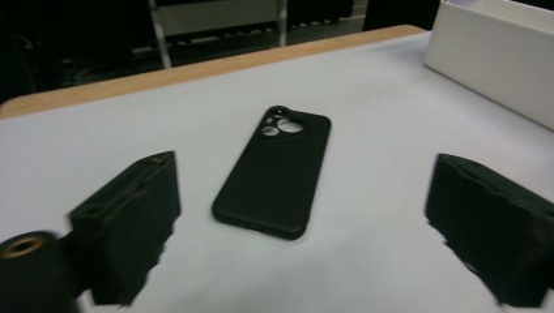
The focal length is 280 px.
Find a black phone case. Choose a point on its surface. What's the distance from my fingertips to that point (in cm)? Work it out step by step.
Where the fingertips would meet: at (301, 175), depth ≈ 11.4 cm
Black phone case: at (264, 198), depth ≈ 23.2 cm
Ahead = object depth - fingertip depth = 23.2 - 11.4 = 11.8 cm
Right of the fingertips ≈ -2.0 cm
Down from the fingertips ≈ 2.7 cm
Straight-line distance = sqrt(ahead^2 + right^2 + down^2) = sqrt(11.8^2 + (-2.0)^2 + 2.7^2) = 12.3 cm
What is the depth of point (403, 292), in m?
0.19
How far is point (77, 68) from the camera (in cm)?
174.7
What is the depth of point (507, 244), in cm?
6.6
